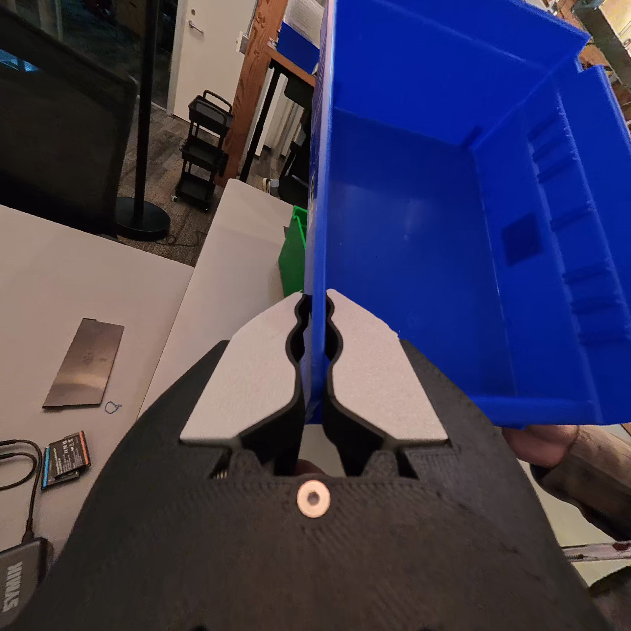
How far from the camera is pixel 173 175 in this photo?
7.787ft

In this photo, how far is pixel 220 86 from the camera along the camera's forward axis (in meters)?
3.18

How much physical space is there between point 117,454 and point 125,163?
112.07 inches

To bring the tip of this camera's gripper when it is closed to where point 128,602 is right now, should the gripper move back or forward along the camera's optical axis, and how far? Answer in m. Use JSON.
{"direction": "back", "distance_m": 0.104}

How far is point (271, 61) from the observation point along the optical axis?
1424 mm

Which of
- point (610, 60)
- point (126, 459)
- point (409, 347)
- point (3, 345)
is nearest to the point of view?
point (126, 459)

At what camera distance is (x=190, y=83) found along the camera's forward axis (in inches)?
123.41

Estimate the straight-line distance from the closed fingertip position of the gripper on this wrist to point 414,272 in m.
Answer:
0.12

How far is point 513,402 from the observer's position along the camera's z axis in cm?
15.5

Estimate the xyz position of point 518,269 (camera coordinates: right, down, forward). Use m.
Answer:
(0.176, -0.040, 0.230)

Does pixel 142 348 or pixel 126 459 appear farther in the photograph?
pixel 142 348

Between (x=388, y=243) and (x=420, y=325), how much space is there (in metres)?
0.07

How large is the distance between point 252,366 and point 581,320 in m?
0.23

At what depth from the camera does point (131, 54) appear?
373.4 cm

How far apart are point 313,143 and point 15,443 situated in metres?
0.57

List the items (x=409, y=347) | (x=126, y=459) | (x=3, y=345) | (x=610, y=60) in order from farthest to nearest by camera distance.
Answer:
(x=610, y=60), (x=3, y=345), (x=409, y=347), (x=126, y=459)

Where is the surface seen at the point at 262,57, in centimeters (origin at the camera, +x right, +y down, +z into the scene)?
(-40.9, -197.7, 202.7)

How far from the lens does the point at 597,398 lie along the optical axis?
0.569 feet

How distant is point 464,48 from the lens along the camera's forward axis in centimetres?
21.1

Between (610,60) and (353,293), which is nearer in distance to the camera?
(353,293)

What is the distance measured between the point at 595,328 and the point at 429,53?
243mm

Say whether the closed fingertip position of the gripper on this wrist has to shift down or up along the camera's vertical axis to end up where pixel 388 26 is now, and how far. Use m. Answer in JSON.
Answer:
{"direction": "up", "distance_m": 0.206}

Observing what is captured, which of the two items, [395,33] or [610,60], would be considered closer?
[395,33]

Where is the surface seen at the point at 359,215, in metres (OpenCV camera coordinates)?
(0.037, -0.086, 0.227)

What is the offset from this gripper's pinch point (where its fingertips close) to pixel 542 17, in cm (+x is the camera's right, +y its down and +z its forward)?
(16.4, -20.4, 4.9)

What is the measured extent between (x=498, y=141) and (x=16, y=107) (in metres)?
1.19

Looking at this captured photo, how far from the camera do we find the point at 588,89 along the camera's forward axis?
0.642ft
